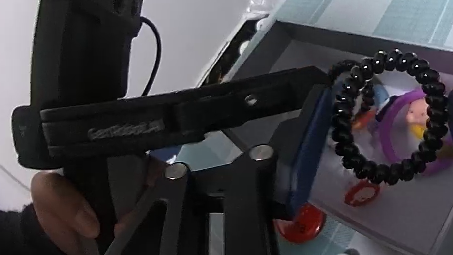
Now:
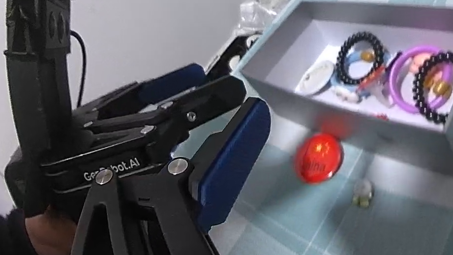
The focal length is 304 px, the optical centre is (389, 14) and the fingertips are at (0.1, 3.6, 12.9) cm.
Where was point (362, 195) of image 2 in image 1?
out of view
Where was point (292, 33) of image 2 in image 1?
[268, 57]
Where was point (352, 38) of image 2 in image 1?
[338, 67]
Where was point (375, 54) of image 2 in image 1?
[363, 92]
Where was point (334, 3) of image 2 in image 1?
[312, 27]
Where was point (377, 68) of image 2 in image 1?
[366, 111]
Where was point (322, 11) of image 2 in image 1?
[302, 32]
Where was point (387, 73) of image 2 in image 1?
[377, 121]
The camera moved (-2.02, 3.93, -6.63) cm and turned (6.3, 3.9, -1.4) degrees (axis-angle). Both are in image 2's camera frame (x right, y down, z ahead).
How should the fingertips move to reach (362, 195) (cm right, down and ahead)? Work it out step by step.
Match in image 1: out of view, so can't triangulate
Depth ≈ 17.3 cm
Right of the camera ≈ -1.8 cm
Down from the camera ≈ 11.9 cm
From the fingertips = (right, down, depth) - fingertips = (-1.8, 11.9, 17.3) - (0.1, 3.6, 12.9) = (-1.9, 8.3, 4.4) cm
Would closing now pinch that exact spot? no
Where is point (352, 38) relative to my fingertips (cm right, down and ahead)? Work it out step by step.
Match in image 1: (338, 67)
Lens distortion: small
Corrected for the turn = (338, 67) rotated by (-6.3, -3.9, 1.4) degrees = (313, 102)
Parallax in y = 102 - 38 = 64 px
Pixels from centre = 102 - 14 = 88 px
Depth = (focal length * move down - pixels from centre * move ahead) / parallax = (304 * 3.93 - 88 * (-6.63)) / 64 = (1194.72 - (-583.44)) / 64 = 1778.16 / 64 = 27.8 cm
Right of the camera = (x - centre x) * depth / focal length = (352 - 389) * 27.8 / 304 = -3.4 cm
Down from the camera = (y - centre y) * depth / focal length = (38 - 14) * 27.8 / 304 = 2.2 cm
From the fingertips = (right, down, depth) - fingertips = (-3.4, 2.2, 27.8) - (0.1, 3.6, 12.9) = (-3.5, -1.4, 14.9) cm
Would closing now pinch that exact spot? no
